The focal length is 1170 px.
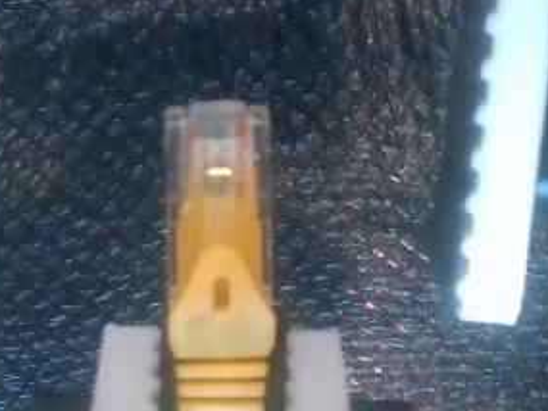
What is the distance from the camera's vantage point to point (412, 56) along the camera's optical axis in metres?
0.458

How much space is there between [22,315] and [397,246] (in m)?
0.146

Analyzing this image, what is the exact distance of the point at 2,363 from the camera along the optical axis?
0.449 meters

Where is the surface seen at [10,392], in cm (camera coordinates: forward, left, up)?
(44.8, 9.9, -7.0)

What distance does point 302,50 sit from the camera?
0.456m

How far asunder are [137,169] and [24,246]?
0.052 m

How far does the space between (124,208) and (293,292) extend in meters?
0.073

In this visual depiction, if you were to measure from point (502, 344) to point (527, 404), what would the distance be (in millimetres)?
23

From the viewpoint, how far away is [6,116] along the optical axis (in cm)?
45.4

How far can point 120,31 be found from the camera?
45.5 centimetres

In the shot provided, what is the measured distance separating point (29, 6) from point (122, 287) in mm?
116

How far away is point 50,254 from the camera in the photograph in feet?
1.482

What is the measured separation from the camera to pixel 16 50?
1.491ft

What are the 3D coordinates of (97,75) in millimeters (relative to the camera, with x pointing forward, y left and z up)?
(455, 69, 51)

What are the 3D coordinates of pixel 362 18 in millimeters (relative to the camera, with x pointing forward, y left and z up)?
(458, -35, 74)

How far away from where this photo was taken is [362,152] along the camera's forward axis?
456 mm

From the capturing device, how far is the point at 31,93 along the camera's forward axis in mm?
454

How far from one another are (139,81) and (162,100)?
0.012 meters
